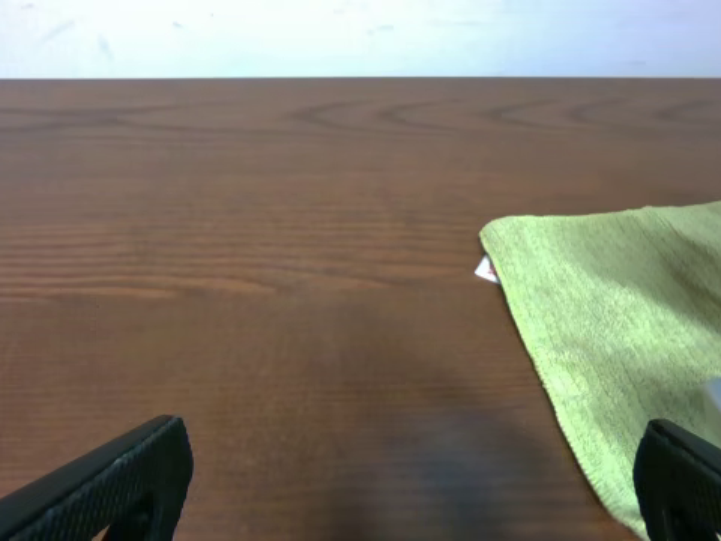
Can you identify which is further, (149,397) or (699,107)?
(699,107)

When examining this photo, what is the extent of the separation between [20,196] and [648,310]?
47.7 centimetres

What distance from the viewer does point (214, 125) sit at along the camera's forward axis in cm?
49.5

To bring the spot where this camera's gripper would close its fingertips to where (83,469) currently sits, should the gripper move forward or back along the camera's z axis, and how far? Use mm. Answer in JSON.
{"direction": "back", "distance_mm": 21}

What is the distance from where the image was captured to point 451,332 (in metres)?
0.30

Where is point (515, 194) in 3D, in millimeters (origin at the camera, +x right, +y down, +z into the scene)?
(132, -64, 402)

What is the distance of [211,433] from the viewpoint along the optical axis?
0.25 m

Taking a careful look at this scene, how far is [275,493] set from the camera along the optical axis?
0.23m

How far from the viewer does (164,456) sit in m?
0.09

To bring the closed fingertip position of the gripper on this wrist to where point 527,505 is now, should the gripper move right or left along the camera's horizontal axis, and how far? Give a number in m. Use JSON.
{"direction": "right", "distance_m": 0.069}

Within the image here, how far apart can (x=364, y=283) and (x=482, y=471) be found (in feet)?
0.47

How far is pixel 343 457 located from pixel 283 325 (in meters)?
0.09

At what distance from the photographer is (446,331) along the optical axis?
0.30 metres

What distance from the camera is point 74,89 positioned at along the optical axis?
560 mm

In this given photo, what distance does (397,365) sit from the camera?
280mm

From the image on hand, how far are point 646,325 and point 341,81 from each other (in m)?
0.43

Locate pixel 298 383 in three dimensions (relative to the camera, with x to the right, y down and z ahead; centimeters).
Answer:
(-3.4, 6.3, 27.4)

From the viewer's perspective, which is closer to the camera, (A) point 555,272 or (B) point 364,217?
(A) point 555,272

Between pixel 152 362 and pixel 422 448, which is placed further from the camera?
pixel 152 362

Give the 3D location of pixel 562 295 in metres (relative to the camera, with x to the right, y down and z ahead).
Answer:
(0.136, 0.017, 0.316)

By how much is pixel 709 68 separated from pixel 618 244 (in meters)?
0.43

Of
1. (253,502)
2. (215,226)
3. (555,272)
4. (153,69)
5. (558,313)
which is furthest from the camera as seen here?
(153,69)

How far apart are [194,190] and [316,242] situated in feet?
0.41

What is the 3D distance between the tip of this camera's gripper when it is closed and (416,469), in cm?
15.5

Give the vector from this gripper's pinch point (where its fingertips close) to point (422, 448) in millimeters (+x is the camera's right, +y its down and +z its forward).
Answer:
(23, 55, 147)

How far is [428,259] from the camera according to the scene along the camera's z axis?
34.5cm

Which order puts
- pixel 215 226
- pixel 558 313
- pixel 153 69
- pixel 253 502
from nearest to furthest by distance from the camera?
1. pixel 253 502
2. pixel 558 313
3. pixel 215 226
4. pixel 153 69
